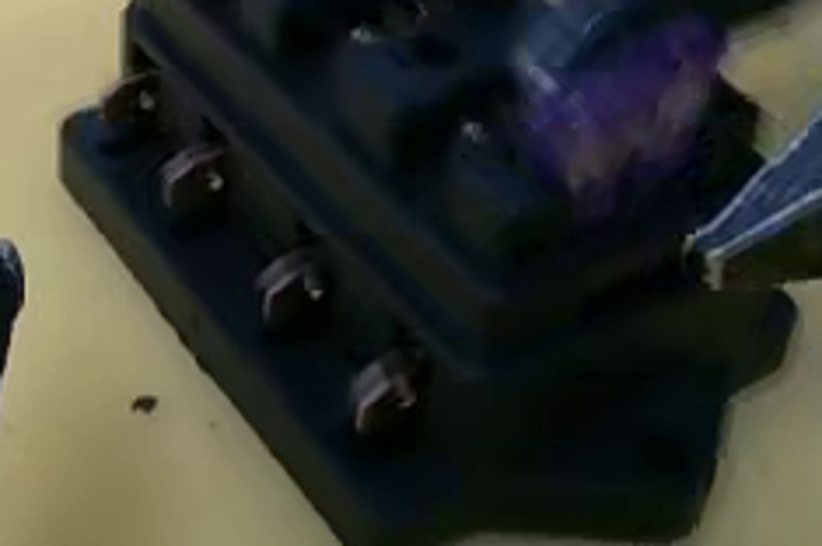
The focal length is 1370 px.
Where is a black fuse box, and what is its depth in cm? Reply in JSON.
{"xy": [456, 355], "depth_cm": 11.6}
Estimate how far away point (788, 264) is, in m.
0.117
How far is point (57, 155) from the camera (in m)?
0.165
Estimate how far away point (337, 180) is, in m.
0.126
